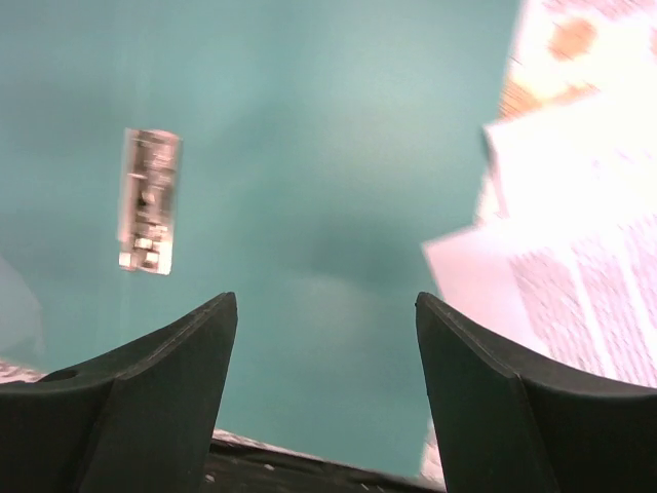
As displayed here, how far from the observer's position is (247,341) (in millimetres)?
285

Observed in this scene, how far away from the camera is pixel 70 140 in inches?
11.61

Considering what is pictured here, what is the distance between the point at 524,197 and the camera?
0.23 metres

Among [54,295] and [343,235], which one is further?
[54,295]

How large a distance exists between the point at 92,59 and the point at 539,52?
0.959ft

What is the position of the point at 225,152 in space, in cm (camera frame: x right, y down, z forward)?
(-6.9, -6.6, 26.9)

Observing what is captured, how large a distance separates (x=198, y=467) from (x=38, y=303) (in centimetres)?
29.2

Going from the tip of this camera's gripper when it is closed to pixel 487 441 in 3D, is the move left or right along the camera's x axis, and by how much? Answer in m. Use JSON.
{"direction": "right", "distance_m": 0.034}

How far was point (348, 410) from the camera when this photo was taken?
0.903ft

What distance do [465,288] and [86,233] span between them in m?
0.28

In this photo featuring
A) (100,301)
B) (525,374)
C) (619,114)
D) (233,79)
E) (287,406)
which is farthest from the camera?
(100,301)

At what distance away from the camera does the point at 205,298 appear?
287 millimetres

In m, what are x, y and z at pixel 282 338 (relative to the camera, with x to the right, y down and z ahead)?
(-0.032, 0.060, 0.278)

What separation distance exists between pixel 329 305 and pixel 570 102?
18.5cm

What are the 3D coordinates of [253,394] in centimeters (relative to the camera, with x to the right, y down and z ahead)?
(-5.5, 10.4, 29.0)

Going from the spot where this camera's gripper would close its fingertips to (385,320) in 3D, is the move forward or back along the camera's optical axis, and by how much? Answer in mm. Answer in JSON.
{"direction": "forward", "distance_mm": 112}

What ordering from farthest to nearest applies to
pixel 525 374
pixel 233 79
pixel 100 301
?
pixel 100 301 > pixel 233 79 > pixel 525 374

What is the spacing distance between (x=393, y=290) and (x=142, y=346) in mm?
185

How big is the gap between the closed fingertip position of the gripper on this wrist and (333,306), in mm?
120

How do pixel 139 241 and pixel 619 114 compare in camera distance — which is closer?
pixel 619 114

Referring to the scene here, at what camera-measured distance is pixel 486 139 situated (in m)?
0.23

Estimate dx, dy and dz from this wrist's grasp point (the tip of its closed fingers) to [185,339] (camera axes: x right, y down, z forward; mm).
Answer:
(-34, 2, -51)

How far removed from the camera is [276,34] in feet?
0.83

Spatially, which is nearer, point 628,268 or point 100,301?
point 628,268

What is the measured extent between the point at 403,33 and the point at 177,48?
149 mm

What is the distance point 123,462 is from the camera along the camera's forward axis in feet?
0.23

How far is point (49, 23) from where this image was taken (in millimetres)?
287
